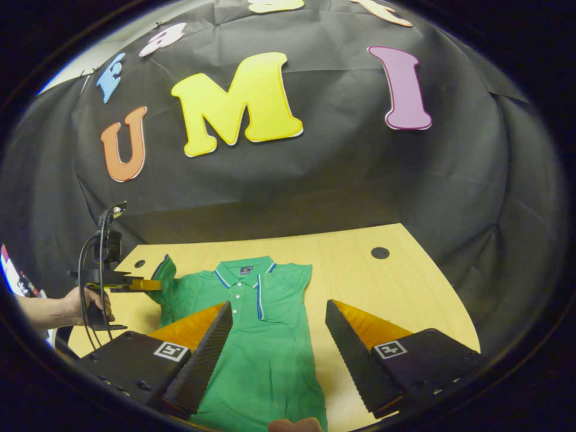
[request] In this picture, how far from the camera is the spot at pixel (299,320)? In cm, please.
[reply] 34.1 centimetres.
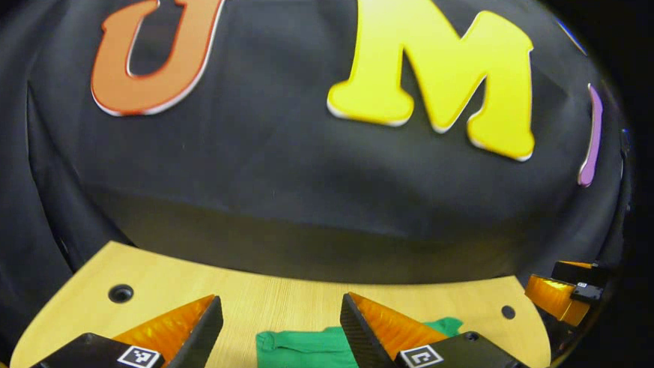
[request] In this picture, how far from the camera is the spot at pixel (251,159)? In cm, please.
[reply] 29.1 centimetres.
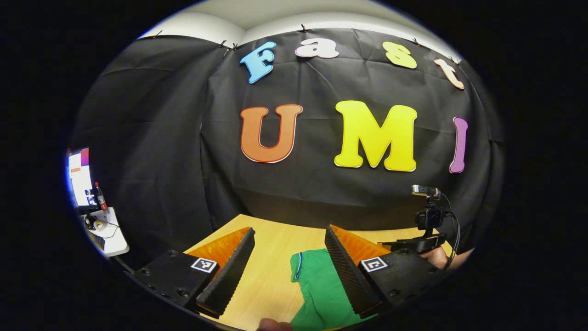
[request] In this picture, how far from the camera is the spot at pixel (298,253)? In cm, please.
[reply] 43.8 centimetres.
